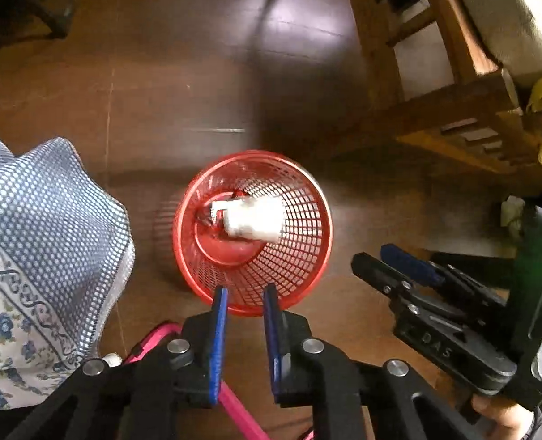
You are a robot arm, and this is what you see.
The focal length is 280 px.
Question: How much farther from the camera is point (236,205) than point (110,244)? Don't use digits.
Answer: one hundred thirty-two millimetres

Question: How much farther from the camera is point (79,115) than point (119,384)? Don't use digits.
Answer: three hundred forty millimetres

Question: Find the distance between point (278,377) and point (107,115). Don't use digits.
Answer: five hundred twenty-two millimetres

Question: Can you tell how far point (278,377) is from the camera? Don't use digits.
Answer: seventy-two millimetres

